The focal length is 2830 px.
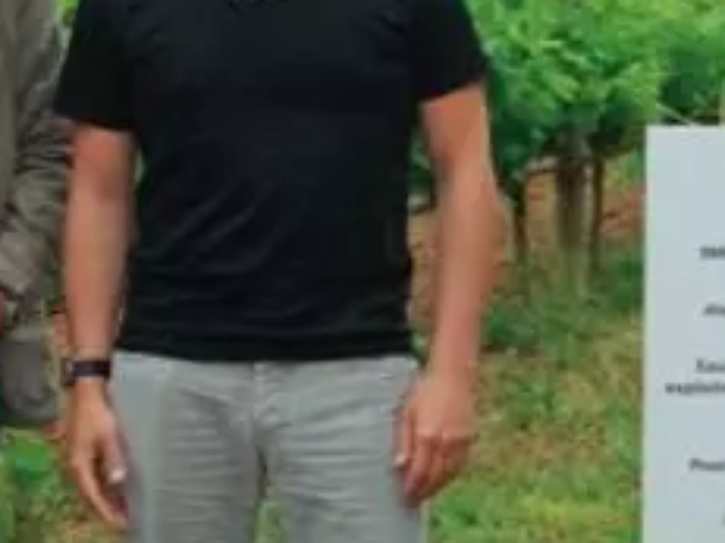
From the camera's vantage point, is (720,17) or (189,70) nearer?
(189,70)

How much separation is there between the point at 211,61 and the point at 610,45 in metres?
7.99

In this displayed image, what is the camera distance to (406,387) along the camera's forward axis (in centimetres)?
365

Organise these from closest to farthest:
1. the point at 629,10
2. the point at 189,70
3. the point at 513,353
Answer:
1. the point at 189,70
2. the point at 513,353
3. the point at 629,10

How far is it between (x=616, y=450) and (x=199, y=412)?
4.61m

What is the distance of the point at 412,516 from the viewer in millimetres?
3680

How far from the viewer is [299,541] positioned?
3705 mm

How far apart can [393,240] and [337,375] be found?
20 cm

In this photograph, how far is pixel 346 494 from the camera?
11.9ft

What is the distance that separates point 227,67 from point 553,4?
8042 mm

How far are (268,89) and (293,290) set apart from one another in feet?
0.84

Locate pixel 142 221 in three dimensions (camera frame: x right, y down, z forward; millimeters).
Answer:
(-284, -65, 3657)

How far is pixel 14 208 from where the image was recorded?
378cm

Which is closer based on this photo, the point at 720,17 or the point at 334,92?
the point at 334,92

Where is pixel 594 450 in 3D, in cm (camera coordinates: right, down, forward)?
(66, 51, 818)

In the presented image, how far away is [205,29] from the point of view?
11.6 ft

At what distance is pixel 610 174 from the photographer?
49.7 feet

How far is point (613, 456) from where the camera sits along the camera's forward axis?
8.04 meters

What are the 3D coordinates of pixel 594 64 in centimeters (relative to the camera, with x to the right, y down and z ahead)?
(91, -81, 1120)

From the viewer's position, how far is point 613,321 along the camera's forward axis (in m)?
10.4

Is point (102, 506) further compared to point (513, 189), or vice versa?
point (513, 189)

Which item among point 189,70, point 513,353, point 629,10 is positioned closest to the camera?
point 189,70

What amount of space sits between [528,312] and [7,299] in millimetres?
6664
